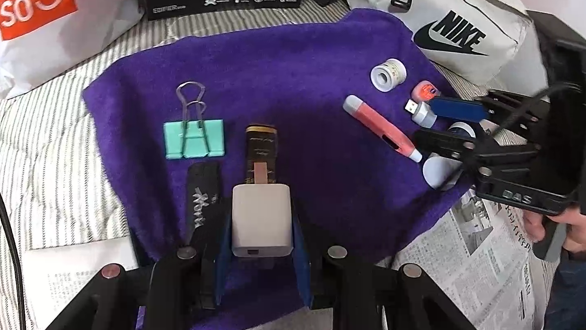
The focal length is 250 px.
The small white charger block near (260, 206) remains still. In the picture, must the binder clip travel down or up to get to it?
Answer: Down
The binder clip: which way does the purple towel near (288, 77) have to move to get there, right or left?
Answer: Left
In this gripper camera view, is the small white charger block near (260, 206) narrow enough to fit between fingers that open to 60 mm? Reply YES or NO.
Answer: YES
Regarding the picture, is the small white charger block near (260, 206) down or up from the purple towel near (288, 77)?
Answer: Down
